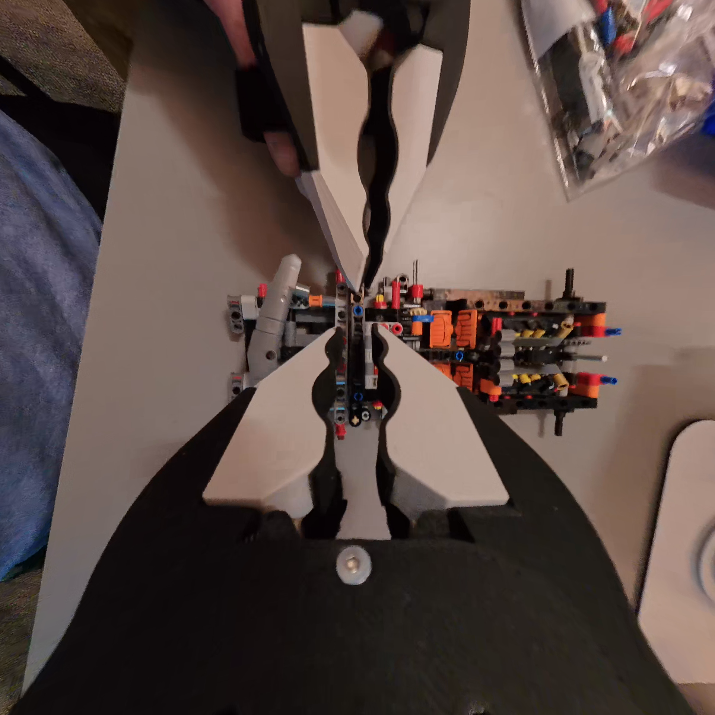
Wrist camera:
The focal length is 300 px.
Along the viewing direction, how far away is the spot at (145, 54)?
0.184m

Given 0.095m, is the spot at (233, 280) nearer the camera than that? True or false?
False

What's the z-distance of the spot at (336, 249) from the camera?
0.150m

Tell me how far it is between the spot at (145, 54) and the spot at (671, 244).
0.390m

